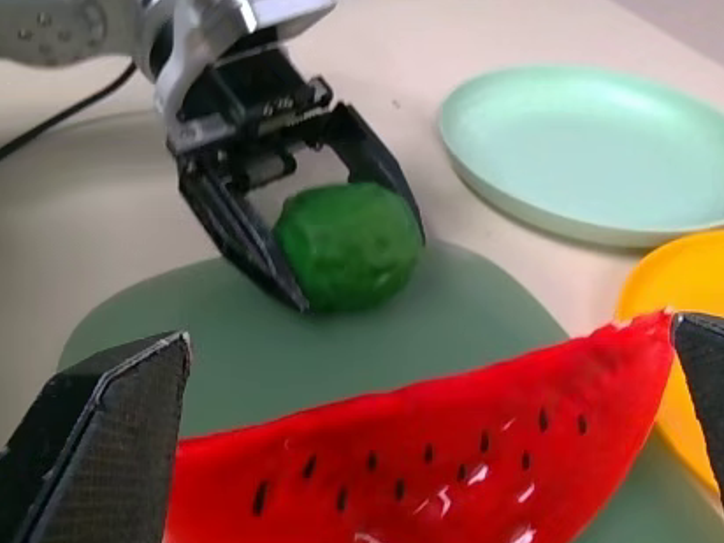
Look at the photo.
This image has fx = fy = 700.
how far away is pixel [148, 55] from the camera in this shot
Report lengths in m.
Close to 0.304 m.
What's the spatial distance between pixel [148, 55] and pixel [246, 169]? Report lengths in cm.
Approximately 6.6 cm.
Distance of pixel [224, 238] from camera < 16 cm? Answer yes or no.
no
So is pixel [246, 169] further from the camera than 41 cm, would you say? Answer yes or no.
no
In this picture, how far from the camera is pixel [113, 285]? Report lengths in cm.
About 31.8 cm.
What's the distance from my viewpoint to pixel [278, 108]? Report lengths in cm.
Close to 28.8 cm.
